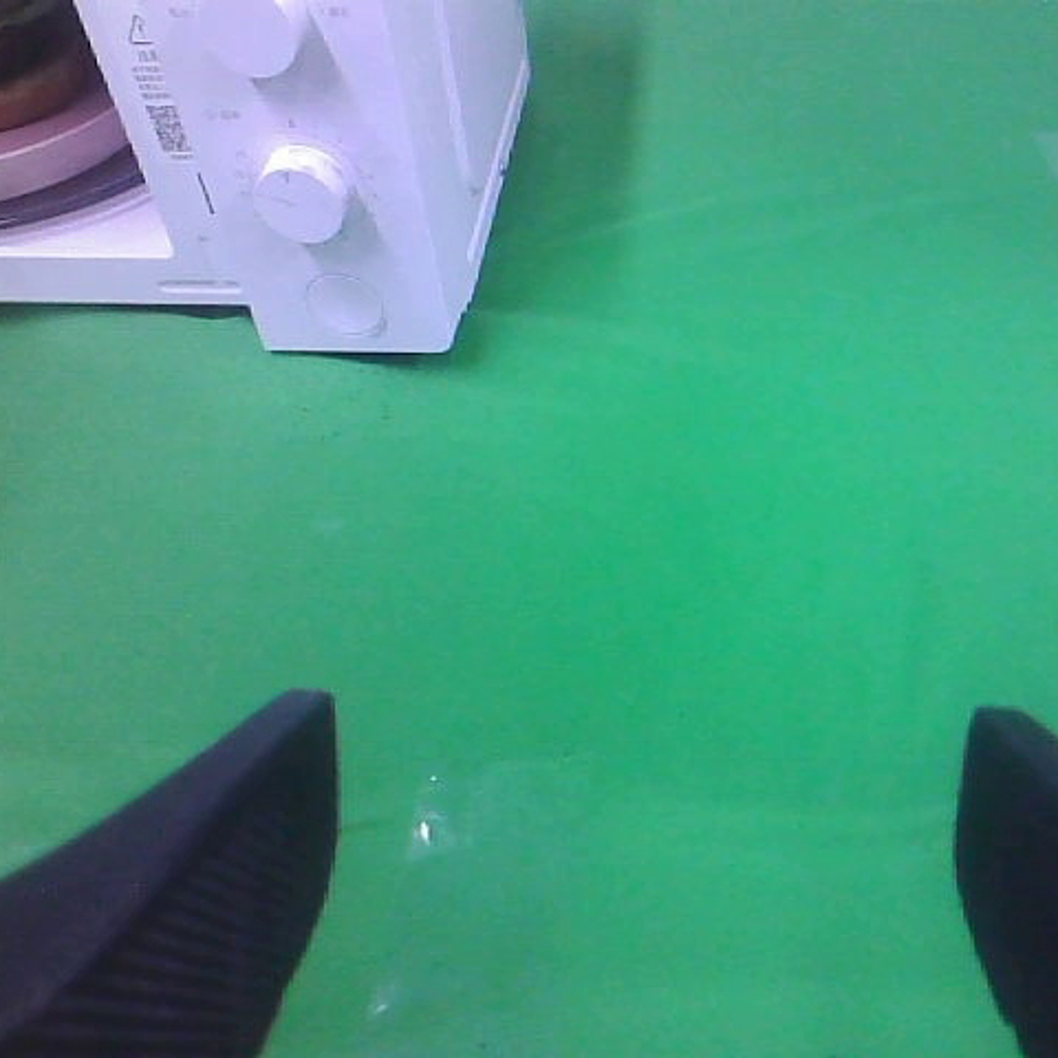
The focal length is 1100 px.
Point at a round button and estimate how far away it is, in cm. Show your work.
Location: (342, 303)
Edge pixels: (309, 305), (382, 305)
Size in pixels = 382 − 309 = 73 px
True size ≈ 3.3 cm
Distance = focal length × true size / size in pixels = 1100 × 3.3 / 73 = 49.7 cm
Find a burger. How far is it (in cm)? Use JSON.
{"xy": [25, 60], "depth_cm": 60.6}
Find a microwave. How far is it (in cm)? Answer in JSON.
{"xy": [294, 159], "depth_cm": 44.4}
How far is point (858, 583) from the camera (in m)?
0.46
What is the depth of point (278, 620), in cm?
44.5
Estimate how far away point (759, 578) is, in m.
0.46
